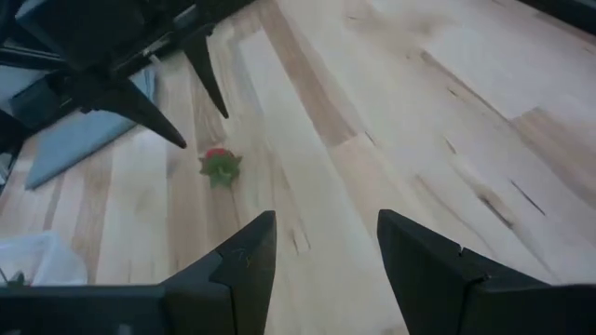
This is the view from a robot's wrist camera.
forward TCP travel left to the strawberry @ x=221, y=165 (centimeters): 17.2
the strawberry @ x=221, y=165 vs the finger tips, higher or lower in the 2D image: higher
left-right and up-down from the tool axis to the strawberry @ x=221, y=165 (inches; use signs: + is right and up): (-3.3, -1.6)
